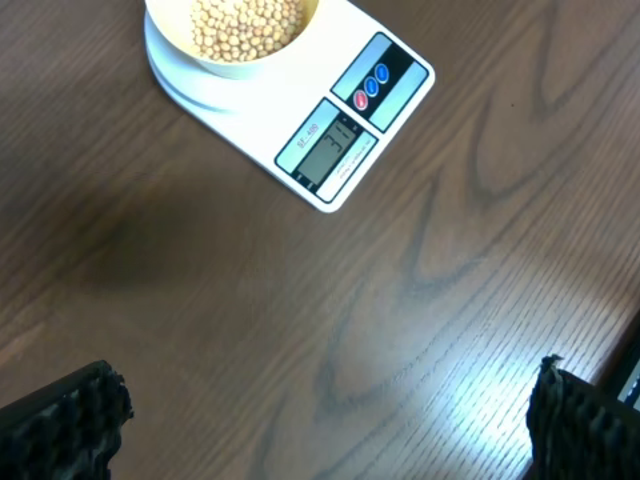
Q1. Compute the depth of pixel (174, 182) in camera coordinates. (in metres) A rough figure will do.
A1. about 0.36 m

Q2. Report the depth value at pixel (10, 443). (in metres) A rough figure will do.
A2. about 0.07 m

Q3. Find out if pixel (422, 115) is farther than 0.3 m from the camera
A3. yep

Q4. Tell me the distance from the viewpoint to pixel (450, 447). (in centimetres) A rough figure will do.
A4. about 33 cm

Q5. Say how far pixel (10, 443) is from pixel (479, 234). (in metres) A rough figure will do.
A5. about 0.34 m

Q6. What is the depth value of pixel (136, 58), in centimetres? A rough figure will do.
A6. about 37 cm

